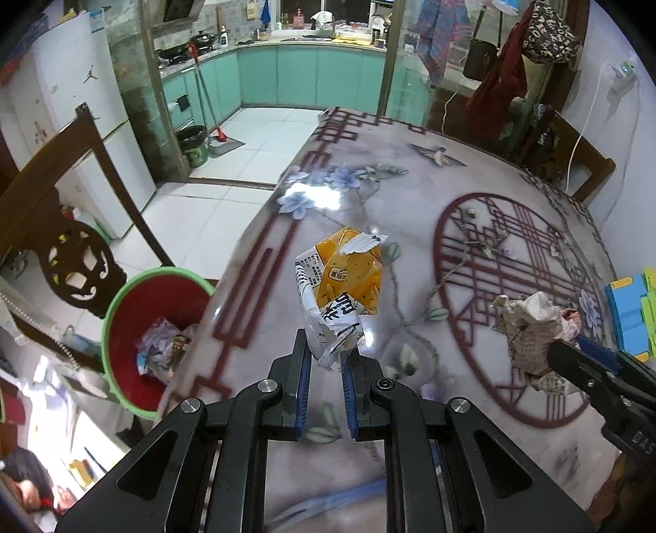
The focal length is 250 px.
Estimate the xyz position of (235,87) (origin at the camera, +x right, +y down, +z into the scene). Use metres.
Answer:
(-0.927, -1.908, 2.018)

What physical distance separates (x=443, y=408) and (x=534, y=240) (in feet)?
1.515

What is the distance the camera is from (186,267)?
45.49 inches

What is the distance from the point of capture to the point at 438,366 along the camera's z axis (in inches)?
9.07

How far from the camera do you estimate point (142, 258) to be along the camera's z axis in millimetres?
1170

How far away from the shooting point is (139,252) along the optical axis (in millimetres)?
1190

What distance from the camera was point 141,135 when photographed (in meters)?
1.212

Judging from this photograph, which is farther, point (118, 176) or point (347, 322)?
point (118, 176)

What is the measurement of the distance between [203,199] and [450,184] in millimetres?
1451

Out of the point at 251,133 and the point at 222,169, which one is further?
the point at 251,133

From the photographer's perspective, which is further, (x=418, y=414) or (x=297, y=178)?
(x=297, y=178)

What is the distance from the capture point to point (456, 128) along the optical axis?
2.869 ft

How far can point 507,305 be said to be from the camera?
0.136 metres

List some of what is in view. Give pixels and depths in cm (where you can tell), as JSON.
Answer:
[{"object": "dark wooden chair", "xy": [78, 245]}, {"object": "white fridge", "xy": [104, 89]}, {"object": "patterned table", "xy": [410, 254], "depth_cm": 30.8}]

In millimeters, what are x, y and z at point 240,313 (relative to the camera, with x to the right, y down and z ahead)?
(-88, 47, 253)

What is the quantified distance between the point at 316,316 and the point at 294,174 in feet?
1.115

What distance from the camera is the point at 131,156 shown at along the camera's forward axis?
1.125 metres

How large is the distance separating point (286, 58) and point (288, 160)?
128.1 cm
